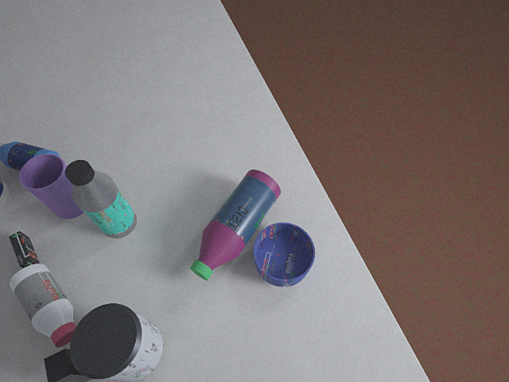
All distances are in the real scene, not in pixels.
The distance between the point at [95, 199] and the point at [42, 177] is 15.1 centimetres.
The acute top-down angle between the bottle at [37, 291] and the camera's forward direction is 44°.
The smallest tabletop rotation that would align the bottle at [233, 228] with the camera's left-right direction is 58°.
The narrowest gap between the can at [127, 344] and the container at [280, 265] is 15.4 centimetres.
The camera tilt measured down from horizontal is 60°.
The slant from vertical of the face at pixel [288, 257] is 90°.
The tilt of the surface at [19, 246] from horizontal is 1°.
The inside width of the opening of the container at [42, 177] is 5.7 centimetres.
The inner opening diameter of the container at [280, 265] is 8.3 centimetres.
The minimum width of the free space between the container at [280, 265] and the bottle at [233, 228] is 0.8 centimetres.
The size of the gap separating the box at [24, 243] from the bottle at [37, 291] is 1.8 centimetres.
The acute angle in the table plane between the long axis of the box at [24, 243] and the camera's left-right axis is 55°.
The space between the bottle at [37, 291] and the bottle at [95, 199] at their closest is 8.5 centimetres.
